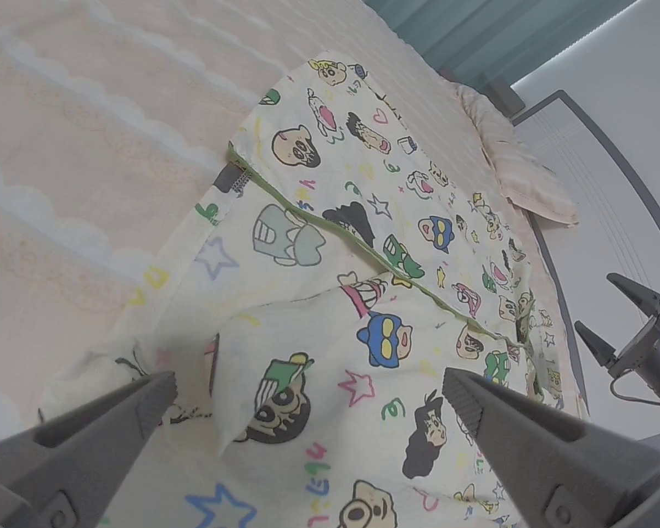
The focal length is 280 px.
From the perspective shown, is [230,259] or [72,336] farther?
[230,259]

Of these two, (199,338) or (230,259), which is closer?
(199,338)

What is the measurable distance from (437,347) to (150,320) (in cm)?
21.1

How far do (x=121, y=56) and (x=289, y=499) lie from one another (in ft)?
0.88

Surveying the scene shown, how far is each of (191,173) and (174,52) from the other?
113mm

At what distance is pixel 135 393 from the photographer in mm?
69

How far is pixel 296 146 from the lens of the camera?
0.20 meters

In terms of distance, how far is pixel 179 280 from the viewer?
116 mm

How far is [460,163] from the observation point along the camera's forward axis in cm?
54.2

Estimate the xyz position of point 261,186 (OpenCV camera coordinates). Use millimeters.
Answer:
(-43, -48, 170)

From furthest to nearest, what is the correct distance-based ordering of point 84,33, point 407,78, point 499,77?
point 499,77, point 407,78, point 84,33

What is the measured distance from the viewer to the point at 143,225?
4.45 inches

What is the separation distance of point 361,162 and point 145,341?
232 millimetres

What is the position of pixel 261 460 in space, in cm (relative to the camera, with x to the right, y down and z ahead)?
(-2.8, 8.5, 10.7)

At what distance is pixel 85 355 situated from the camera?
81 millimetres

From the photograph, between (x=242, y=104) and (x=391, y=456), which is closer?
(x=391, y=456)

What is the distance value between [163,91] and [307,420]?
0.21 m

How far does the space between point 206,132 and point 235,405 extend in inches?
6.04

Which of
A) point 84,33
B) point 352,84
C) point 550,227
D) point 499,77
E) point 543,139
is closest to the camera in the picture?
point 84,33

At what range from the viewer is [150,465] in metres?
0.08

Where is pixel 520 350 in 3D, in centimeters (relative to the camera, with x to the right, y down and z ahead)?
(25.1, 11.7, 33.4)

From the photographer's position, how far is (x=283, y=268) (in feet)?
0.52

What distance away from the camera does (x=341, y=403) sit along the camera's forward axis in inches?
5.70
